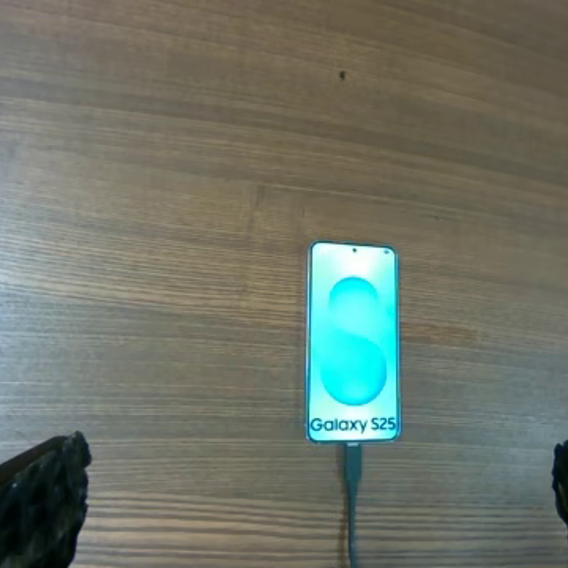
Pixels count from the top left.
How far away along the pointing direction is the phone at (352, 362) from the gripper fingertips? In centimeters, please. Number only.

24

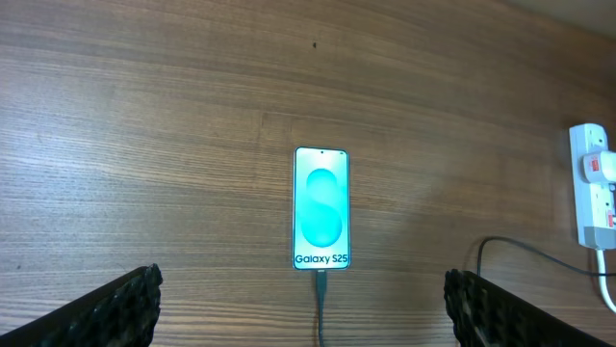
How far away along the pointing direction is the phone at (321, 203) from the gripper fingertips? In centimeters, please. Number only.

25

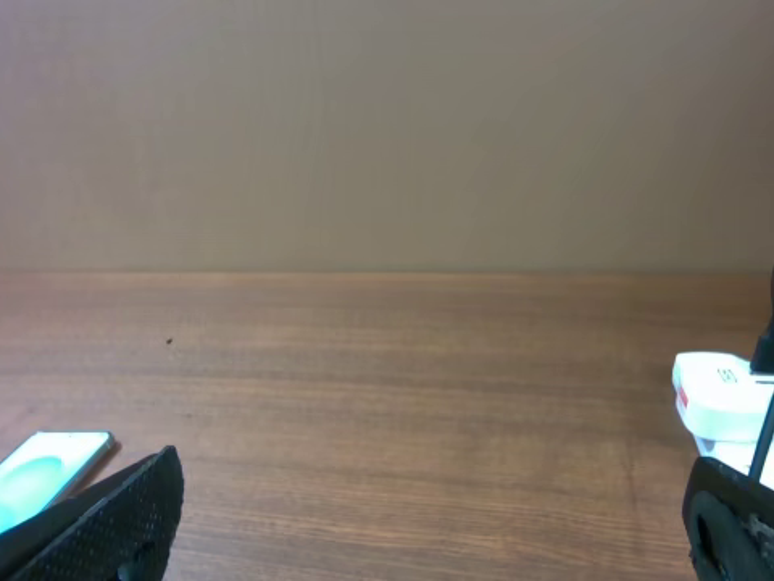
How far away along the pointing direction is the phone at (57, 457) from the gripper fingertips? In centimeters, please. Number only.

21

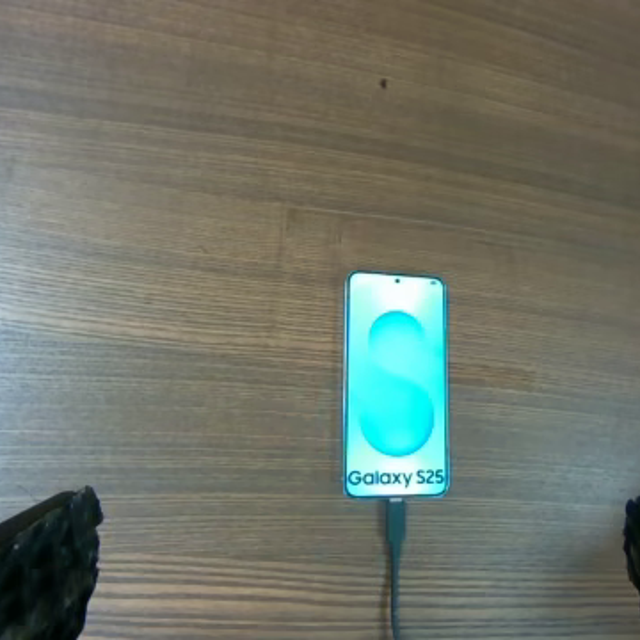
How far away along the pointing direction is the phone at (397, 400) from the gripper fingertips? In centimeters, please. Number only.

25

